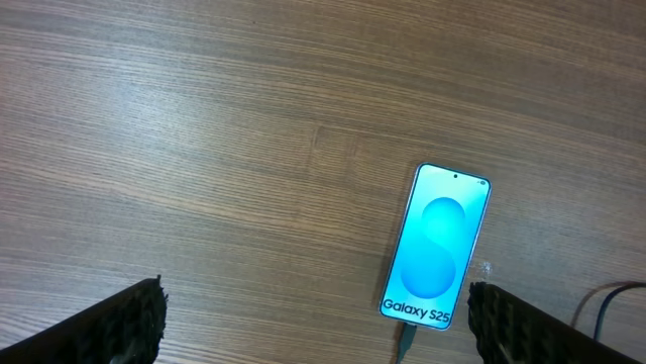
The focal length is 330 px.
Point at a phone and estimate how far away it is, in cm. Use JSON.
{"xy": [449, 192], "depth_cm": 29.6}
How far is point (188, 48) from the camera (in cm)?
28.6
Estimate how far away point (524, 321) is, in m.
0.074
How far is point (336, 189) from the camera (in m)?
0.300
